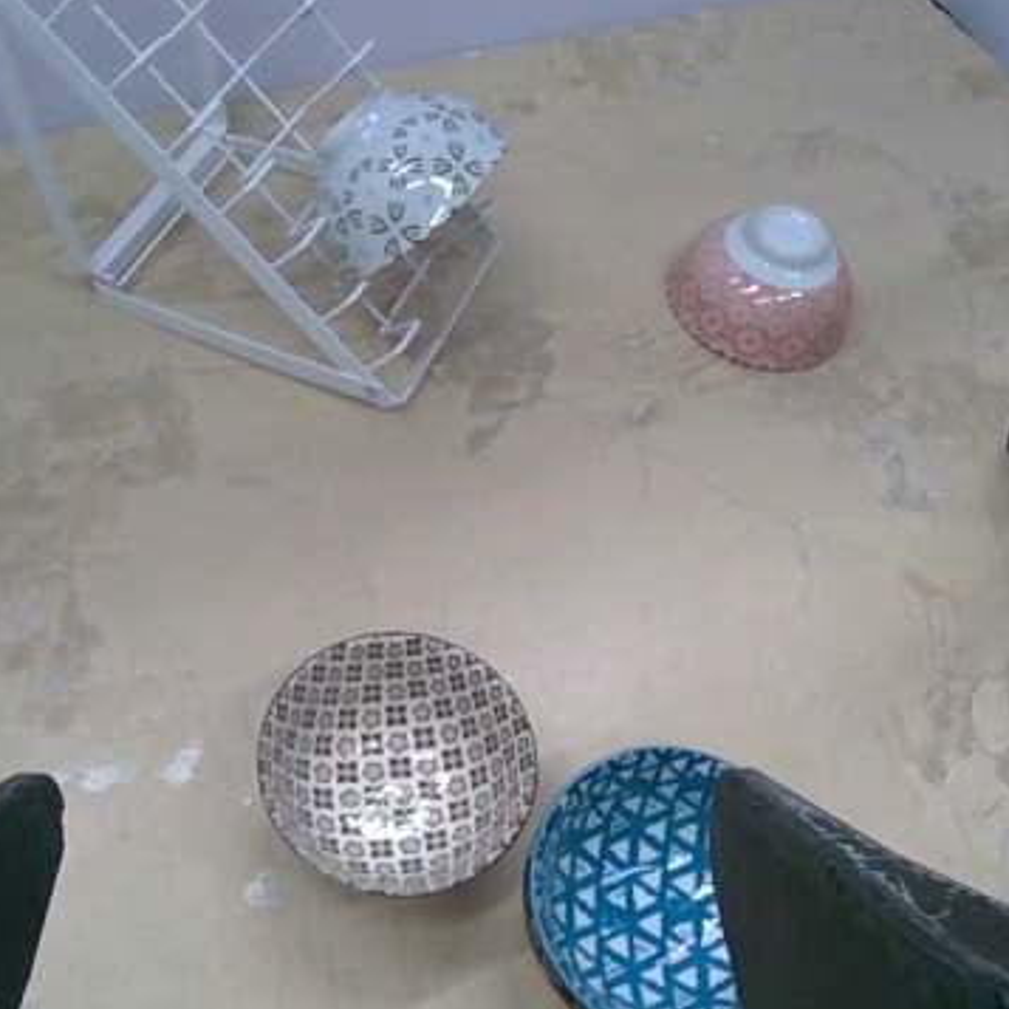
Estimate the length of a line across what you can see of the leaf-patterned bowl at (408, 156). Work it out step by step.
Actual size: about 9.8 cm
Opposite edges: (319, 232), (471, 105)
Size in the image = sqrt((471 - 319)^2 + (232 - 105)^2) = 198 px
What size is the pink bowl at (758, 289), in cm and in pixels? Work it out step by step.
Actual size: about 10.8 cm
Opposite edges: (668, 289), (852, 289)
Size in the image = 852 - 668 = 184 px
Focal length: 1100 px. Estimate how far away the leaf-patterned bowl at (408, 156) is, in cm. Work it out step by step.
Depth = focal length * actual size / size in the image = 1100 * 9.8 / 198 = 54.4 cm
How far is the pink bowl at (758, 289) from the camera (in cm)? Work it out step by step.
Depth = focal length * actual size / size in the image = 1100 * 10.8 / 184 = 64.6 cm
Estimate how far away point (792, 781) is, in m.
0.529
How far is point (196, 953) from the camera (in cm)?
46.0
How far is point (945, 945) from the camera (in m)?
0.086
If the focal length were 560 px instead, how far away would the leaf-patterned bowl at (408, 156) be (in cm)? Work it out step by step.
Depth = focal length * actual size / size in the image = 560 * 9.8 / 198 = 27.7 cm
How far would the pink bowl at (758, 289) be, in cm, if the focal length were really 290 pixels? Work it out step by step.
Depth = focal length * actual size / size in the image = 290 * 10.8 / 184 = 17.0 cm
